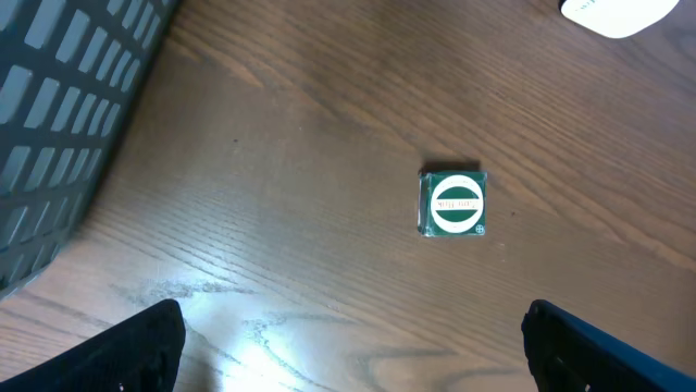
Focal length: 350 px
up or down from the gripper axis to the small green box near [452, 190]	down
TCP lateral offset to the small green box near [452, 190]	right 3.9 in
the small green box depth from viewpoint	13.5 in
